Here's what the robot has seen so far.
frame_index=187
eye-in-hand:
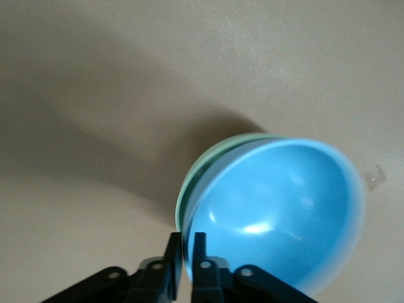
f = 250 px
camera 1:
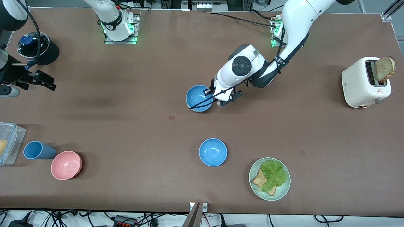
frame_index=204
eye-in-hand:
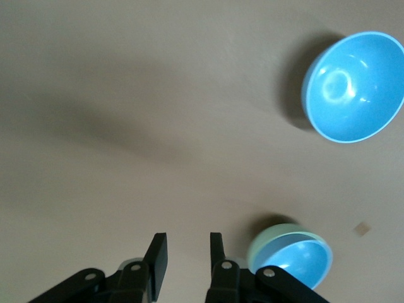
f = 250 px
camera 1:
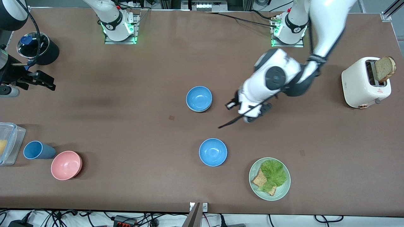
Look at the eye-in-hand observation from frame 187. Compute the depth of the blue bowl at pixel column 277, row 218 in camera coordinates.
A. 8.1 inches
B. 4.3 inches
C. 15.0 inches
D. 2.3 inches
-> A
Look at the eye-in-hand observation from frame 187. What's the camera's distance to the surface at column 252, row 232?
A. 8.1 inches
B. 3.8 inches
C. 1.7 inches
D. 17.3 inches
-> A
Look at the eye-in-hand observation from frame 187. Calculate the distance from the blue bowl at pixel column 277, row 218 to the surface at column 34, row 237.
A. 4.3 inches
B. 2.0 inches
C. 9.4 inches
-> C
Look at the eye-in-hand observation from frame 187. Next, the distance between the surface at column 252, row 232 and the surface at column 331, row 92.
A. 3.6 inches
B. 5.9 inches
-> B
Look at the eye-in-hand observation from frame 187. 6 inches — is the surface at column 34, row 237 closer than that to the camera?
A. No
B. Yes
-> A
